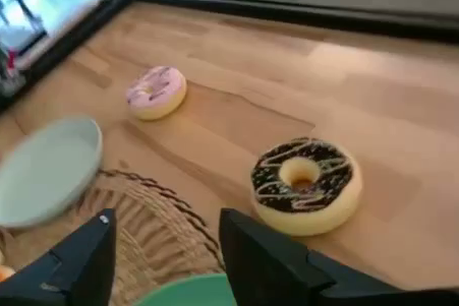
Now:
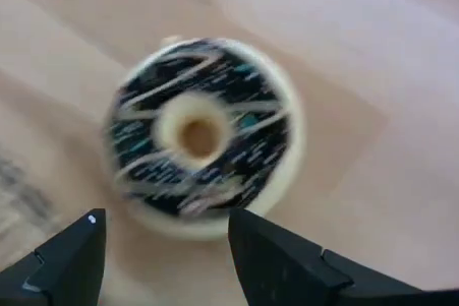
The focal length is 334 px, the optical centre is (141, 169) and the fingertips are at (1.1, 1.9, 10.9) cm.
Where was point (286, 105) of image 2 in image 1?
[348, 159]
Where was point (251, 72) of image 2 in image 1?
[330, 147]
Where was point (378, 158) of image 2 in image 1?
[422, 200]
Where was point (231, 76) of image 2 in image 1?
[319, 148]
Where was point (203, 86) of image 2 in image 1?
[304, 153]
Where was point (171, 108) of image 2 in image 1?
[287, 163]
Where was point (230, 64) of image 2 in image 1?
[318, 144]
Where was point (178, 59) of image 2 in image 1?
[291, 143]
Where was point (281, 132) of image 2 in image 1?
[347, 171]
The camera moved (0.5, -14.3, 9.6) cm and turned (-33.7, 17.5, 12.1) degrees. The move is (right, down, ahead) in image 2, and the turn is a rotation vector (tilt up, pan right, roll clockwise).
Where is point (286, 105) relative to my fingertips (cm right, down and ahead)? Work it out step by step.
Match in image 1: (348, 159)
Lens distortion: small
Without the rotation = (348, 159) rotated by (33.7, -17.5, -12.1) degrees = (227, -92)
Shift in y = -92 − 105 = -197 px
Pixels from centre = -92 − 169 = -261 px
Depth = (focal length × move down − pixels from centre × move ahead) / shift = (334 × (-14.3) − (-261) × 9.6) / (-197) = (-4776.2 − (-2505.6)) / (-197) = -2270.6 / (-197) = 11.5 cm
Right of the camera = (x − centre x) × depth / focal length = (286 − 141) × 11.5 / 334 = 5.0 cm
Down from the camera = (y − centre y) × depth / focal length = (105 − 169) × 11.5 / 334 = -2.2 cm
From the fingertips = (right, down, depth) − fingertips = (5.0, -2.2, 11.5) − (1.1, 1.9, 10.9) = (3.9, -4.1, 0.6) cm
Between the fingers? no
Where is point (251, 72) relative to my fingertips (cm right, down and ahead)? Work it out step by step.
Match in image 1: (330, 147)
Lens distortion: small
Without the rotation = (330, 147) rotated by (33.7, -17.5, -12.1) degrees = (210, -107)
Shift in y = -107 − 72 = -179 px
Pixels from centre = -107 − 169 = -276 px
Depth = (focal length × move down − pixels from centre × move ahead) / shift = (334 × (-14.3) − (-276) × 9.6) / (-179) = (-4776.2 − (-2649.6)) / (-179) = -2126.6 / (-179) = 11.9 cm
Right of the camera = (x − centre x) × depth / focal length = (251 − 141) × 11.9 / 334 = 3.9 cm
Down from the camera = (y − centre y) × depth / focal length = (72 − 169) × 11.9 / 334 = -3.5 cm
From the fingertips = (right, down, depth) − fingertips = (3.9, -3.5, 11.9) − (1.1, 1.9, 10.9) = (2.8, -5.4, 1.0) cm
Between the fingers? no
